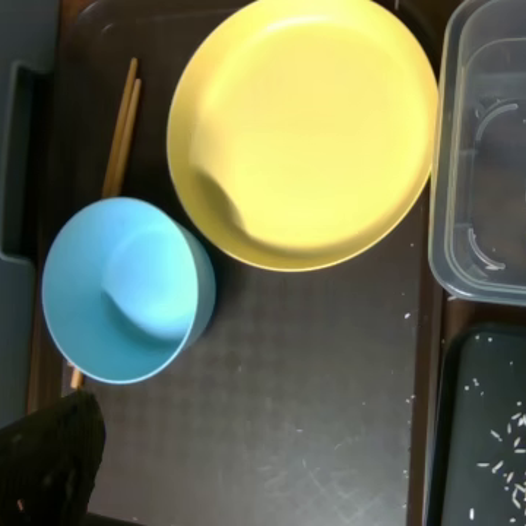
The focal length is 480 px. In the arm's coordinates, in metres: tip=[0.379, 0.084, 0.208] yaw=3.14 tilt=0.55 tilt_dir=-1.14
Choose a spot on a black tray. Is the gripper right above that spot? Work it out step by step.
Black tray: at (488, 348)
Going straight down, the gripper lands at: (417, 337)
Offset right in the picture ~ 0.043 m
Offset up in the picture ~ -0.006 m
Picture right, in the arm's axes = (cos(yaw), sin(yaw)) = (cos(3.14), sin(3.14)) = (-1.000, 0.002)
Picture up, in the arm's axes = (-sin(yaw), cos(yaw)) = (-0.002, -1.000)
Move = offset right * picture right + offset up * picture up = 0.043 * (-1.000, 0.002) + (-0.006) * (-0.002, -1.000) = (-0.043, 0.006) m
Target = tip + move = (0.379, 0.084) + (-0.043, 0.006) = (0.336, 0.090) m
Distance to move = sqrt((-0.043)**2 + 0.006**2) = 0.043 m
Lined up (within 0.02 m)? 0.043 >= 0.02, so no
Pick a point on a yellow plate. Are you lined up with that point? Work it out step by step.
Yellow plate: at (300, 132)
Going straight down, the gripper lands at: (417, 337)
Offset right in the picture ~ -0.078 m
Offset up in the picture ~ 0.138 m
Picture right, in the arm's axes = (cos(yaw), sin(yaw)) = (cos(3.14), sin(3.14)) = (-1.000, 0.002)
Picture up, in the arm's axes = (-sin(yaw), cos(yaw)) = (-0.002, -1.000)
Move = offset right * picture right + offset up * picture up = -0.078 * (-1.000, 0.002) + 0.138 * (-0.002, -1.000) = (0.078, -0.138) m
Target = tip + move = (0.379, 0.084) + (0.078, -0.138) = (0.457, -0.054) m
Distance to move = sqrt(0.078**2 + (-0.138)**2) = 0.159 m
Lined up (within 0.02 m)? 0.159 >= 0.02, so no
